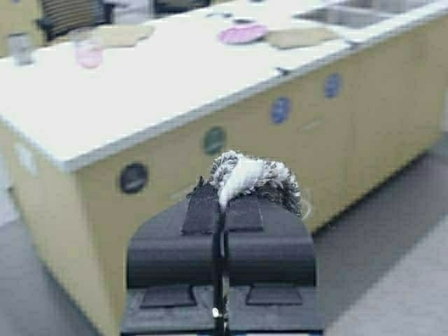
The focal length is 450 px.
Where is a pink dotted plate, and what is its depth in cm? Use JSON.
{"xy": [241, 34], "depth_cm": 173.7}
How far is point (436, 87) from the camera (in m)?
2.34
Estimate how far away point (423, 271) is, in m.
1.79
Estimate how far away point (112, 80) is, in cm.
138.1
